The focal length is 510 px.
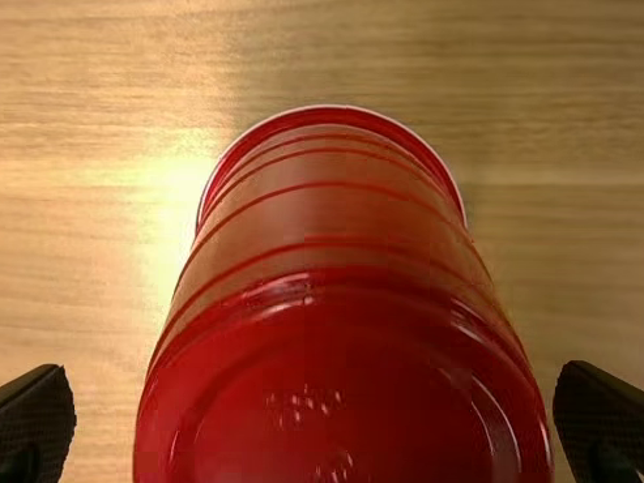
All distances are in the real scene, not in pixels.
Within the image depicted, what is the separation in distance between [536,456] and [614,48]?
141 millimetres

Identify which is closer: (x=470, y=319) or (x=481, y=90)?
(x=470, y=319)

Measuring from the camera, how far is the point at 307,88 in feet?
0.542

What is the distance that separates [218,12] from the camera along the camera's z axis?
157 mm

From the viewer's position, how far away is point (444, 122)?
0.169m

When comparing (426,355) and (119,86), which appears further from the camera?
(119,86)

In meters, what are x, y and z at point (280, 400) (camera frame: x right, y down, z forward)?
(-0.006, 0.022, 0.072)

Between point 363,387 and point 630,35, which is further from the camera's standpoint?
point 630,35

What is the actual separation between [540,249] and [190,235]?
12.5cm

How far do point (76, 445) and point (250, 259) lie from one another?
181 mm

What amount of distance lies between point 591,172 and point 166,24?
14.9 cm

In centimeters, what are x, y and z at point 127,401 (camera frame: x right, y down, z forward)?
(-7.8, 6.4, 20.4)

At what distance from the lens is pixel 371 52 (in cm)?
16.2

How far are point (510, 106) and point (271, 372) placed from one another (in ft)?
0.441

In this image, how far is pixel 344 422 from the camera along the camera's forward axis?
7.2cm

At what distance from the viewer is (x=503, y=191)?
0.177 metres

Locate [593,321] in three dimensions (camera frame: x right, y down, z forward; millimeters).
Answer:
(101, 30, 193)

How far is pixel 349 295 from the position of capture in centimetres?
6.8

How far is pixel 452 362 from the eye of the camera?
7.0 centimetres

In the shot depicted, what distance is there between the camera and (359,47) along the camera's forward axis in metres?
0.161

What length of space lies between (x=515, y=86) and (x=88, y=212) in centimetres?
15.2
